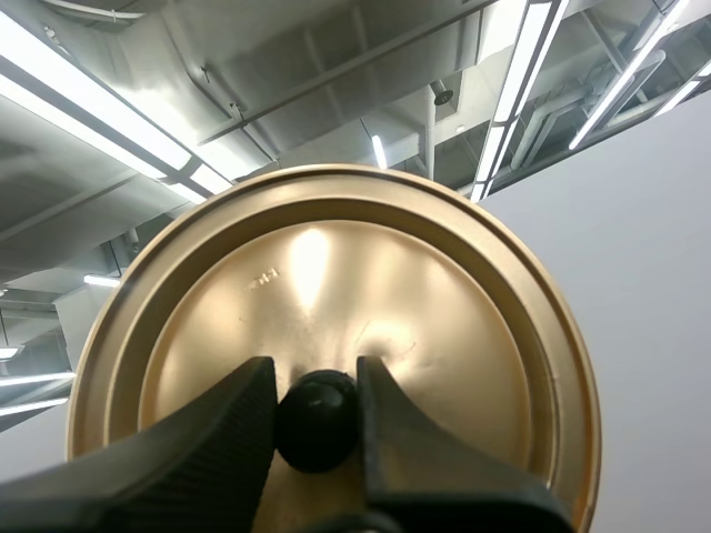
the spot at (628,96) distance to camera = 3.88m
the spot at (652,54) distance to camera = 3.62m
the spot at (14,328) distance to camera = 3.62m
